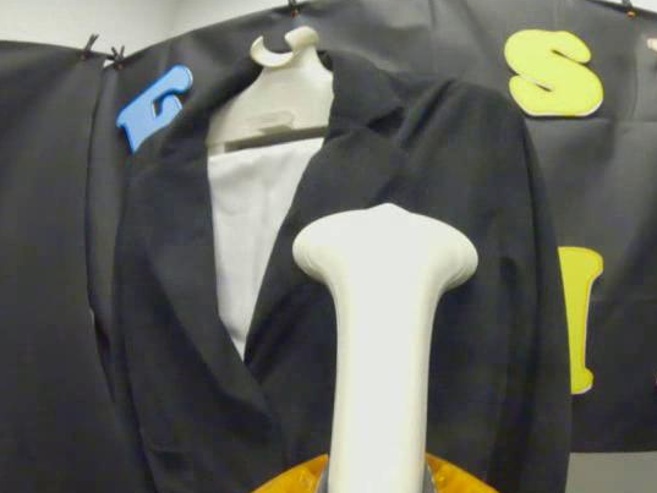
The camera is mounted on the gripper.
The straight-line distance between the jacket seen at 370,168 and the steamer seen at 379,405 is 0.200 m.
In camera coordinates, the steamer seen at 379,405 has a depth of 0.113 m.
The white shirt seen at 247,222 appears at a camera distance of 0.322 m.
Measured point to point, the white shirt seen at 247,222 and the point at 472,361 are 0.213 m apart.
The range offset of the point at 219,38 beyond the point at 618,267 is 0.326 m.
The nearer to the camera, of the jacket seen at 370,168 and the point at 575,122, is the jacket seen at 370,168.
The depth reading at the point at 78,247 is 0.899 m.
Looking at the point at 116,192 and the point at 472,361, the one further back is the point at 116,192.
